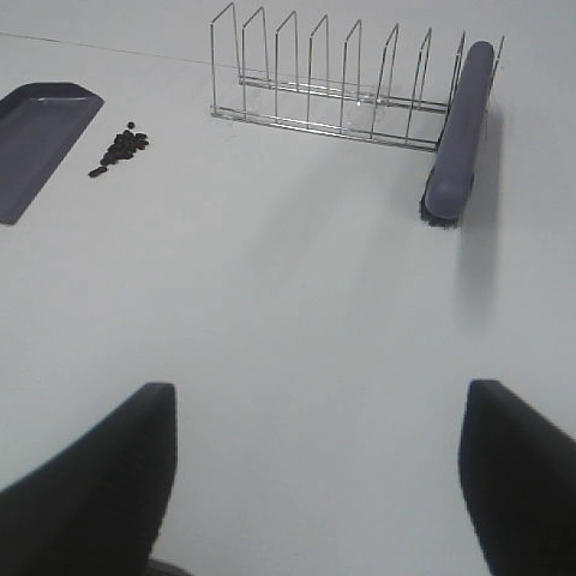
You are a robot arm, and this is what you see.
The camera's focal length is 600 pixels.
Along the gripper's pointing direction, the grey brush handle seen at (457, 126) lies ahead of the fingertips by 15.9 in.
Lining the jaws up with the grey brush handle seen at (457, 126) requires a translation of 4.9 in to the right and 0.1 in up.
